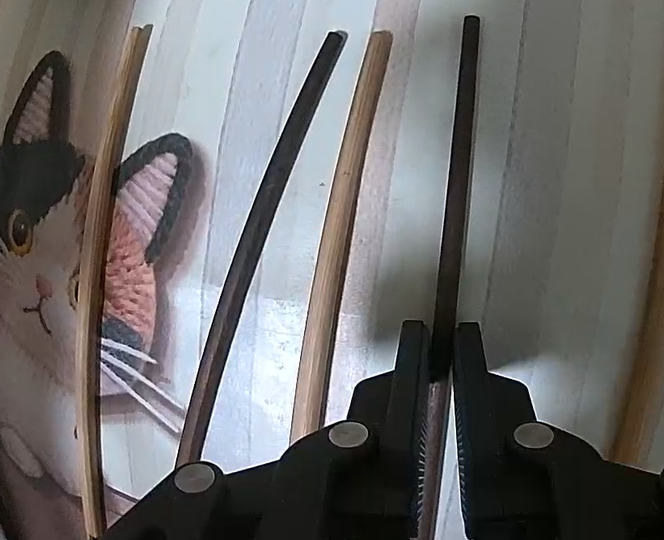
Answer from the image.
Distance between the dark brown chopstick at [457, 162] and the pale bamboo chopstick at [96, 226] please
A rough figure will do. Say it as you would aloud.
Five inches

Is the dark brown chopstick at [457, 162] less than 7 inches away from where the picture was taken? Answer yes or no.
Yes

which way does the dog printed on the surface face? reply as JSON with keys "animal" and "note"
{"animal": "cat", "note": "The printed animal is a cat, not a dog; its face is turned roughly toward the camera."}

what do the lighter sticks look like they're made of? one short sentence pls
They look like bamboo or a pale wood.

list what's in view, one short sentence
Light and dark chopsticks, a striped surface with a cat picture on it, and the black gripper jaws.

